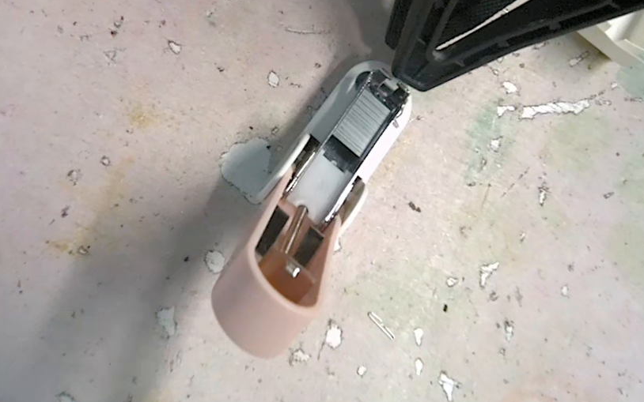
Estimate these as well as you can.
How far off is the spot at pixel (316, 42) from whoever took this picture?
19.4 cm
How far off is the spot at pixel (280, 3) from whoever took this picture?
19.1 cm
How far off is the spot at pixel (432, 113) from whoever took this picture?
20.6 cm
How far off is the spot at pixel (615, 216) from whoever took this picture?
22.9 cm
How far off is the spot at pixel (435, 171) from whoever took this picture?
20.6 cm
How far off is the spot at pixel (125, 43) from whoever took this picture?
17.5 cm
